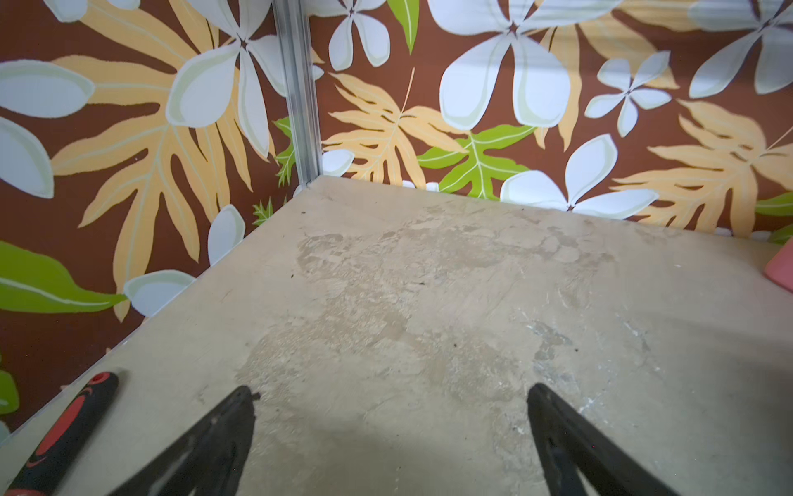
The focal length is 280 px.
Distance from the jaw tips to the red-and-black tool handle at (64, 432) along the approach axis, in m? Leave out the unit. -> 0.040
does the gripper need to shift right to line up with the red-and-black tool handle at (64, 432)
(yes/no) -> No
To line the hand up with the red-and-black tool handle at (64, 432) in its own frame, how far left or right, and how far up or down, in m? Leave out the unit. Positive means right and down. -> (-0.200, 0.084)
